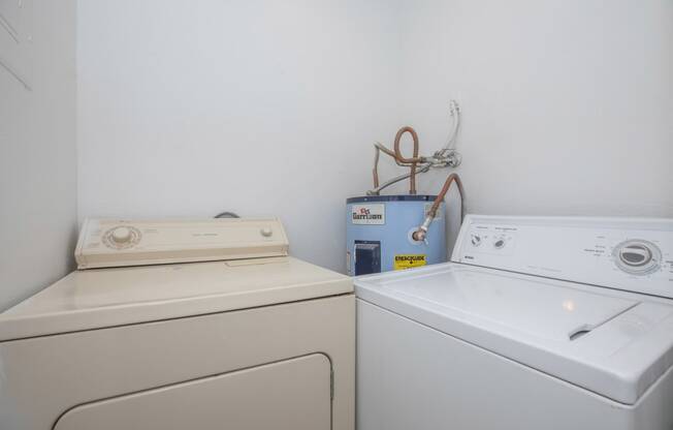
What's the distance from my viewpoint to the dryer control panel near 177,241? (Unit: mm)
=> ~1144 millimeters
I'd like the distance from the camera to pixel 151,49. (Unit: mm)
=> ~1239 millimeters
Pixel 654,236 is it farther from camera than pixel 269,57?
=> No
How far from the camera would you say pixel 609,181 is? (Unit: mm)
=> ~1026 millimeters
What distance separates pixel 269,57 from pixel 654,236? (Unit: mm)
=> ~1399 millimeters
